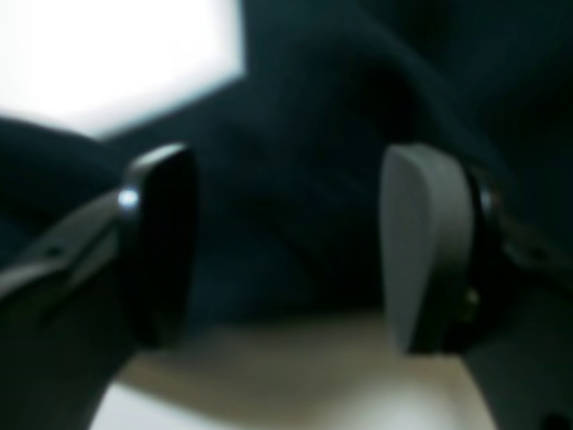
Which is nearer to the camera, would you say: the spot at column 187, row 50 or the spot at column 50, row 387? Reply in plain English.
The closer one is the spot at column 50, row 387.
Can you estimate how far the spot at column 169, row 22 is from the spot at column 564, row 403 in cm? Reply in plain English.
Straight line: 21.8 centimetres.
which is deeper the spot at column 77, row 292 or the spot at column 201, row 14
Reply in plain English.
The spot at column 201, row 14.
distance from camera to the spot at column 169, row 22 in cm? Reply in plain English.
Roughly 22.8 centimetres.
